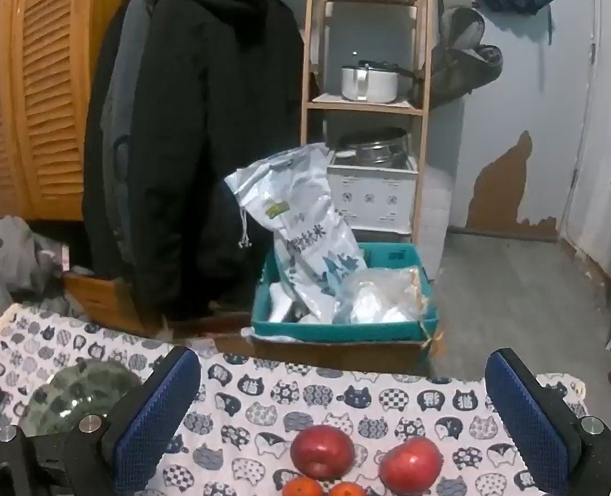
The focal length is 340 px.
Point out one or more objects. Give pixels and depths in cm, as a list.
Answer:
- desk (415,396): 42.6 cm

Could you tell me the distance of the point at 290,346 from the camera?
2.071 feet

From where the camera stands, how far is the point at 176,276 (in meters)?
0.74

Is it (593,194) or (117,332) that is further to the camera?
(593,194)

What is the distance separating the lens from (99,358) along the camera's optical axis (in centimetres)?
50.2

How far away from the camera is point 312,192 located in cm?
71.0

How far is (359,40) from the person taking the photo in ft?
2.99

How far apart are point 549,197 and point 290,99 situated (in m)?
1.46

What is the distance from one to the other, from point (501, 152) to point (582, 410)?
4.577ft

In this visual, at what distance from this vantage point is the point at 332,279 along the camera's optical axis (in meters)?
0.67

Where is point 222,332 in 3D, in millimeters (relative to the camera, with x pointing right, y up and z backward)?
(-235, -231, -922)

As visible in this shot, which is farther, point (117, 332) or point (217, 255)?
point (217, 255)

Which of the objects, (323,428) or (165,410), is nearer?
(165,410)

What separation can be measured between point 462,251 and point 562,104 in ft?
3.02

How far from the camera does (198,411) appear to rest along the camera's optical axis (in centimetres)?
40.8

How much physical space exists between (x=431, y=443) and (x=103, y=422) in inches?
14.13

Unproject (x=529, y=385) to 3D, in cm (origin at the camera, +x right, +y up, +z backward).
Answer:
(6.1, -3.8, -7.4)

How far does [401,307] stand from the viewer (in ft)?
2.07
